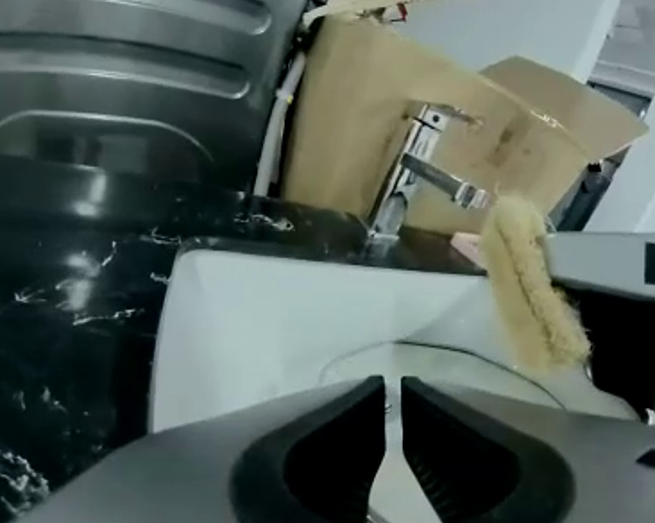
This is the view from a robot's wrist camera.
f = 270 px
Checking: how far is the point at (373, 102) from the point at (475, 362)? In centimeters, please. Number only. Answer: 41
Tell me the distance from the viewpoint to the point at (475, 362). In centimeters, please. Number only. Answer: 37
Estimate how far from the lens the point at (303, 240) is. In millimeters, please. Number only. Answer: 276
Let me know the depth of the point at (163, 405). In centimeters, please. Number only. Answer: 14
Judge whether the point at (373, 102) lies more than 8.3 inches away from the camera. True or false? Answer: True
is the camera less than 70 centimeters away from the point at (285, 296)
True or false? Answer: True
